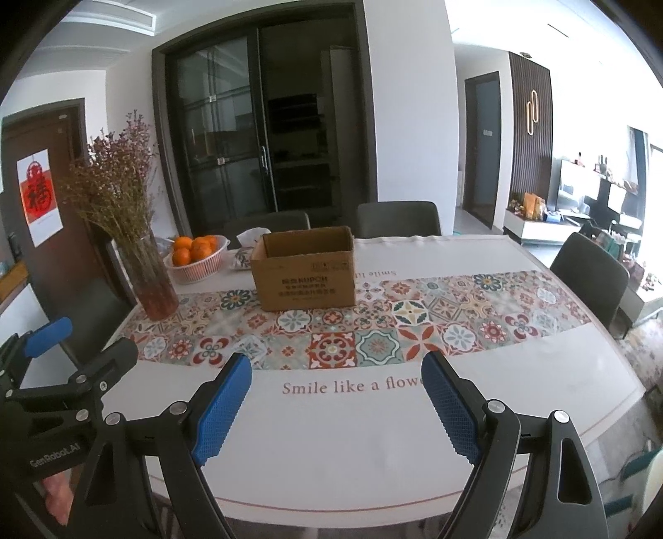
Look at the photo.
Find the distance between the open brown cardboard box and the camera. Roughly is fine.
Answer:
22 inches
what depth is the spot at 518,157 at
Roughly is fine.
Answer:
80 inches
